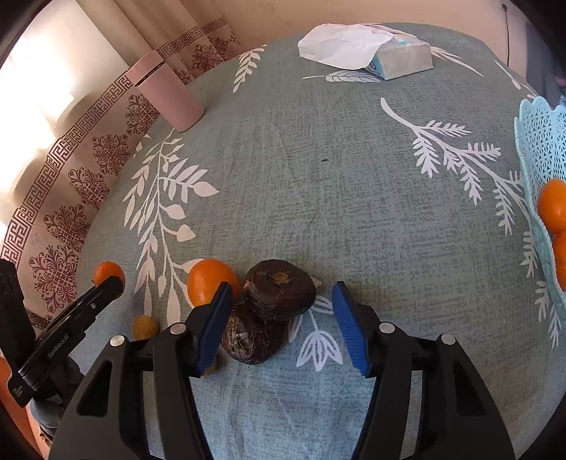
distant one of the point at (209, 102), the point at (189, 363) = the point at (209, 102)
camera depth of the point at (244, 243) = 16.6 cm
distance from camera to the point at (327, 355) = 10.9 cm
